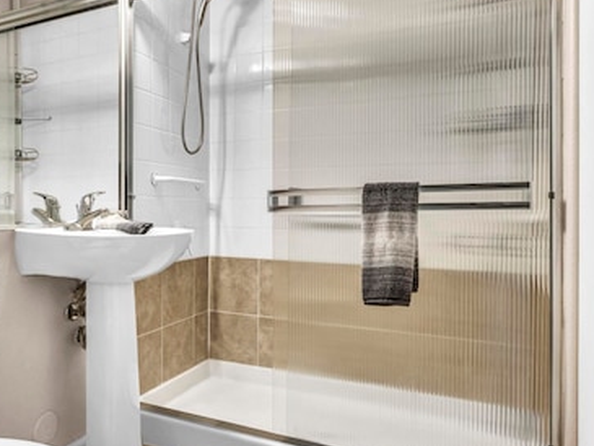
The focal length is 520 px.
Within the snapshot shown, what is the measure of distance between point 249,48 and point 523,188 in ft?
4.56

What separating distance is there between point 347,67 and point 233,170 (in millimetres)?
1016

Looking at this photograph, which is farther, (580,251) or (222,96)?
(222,96)

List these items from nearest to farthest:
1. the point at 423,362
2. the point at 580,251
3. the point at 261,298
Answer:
1. the point at 580,251
2. the point at 423,362
3. the point at 261,298

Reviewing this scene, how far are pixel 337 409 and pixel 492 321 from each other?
54 cm

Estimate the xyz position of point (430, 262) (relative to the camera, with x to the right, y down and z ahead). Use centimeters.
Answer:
(38, 12, 162)

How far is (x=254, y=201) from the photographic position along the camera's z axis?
2.46m

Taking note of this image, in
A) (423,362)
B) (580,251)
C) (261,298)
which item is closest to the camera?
(580,251)

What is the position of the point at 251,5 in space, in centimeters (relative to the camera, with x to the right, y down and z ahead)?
(-21, -97, 230)

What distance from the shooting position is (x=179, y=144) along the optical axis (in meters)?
2.27

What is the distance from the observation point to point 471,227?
1560mm

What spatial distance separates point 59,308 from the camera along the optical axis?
1.62 m

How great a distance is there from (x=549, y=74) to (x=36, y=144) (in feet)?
4.78

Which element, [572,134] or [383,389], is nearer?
[572,134]

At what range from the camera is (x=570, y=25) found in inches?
53.8

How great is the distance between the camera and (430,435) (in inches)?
63.5

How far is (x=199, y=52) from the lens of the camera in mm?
2400

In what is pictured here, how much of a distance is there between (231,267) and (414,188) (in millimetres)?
1126

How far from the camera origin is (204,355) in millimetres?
2439

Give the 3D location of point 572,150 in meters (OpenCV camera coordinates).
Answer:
(0.64, -0.17, 1.37)

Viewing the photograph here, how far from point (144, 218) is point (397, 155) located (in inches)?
38.9

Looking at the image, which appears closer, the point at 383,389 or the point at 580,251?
the point at 580,251

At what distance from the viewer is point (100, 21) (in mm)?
1791
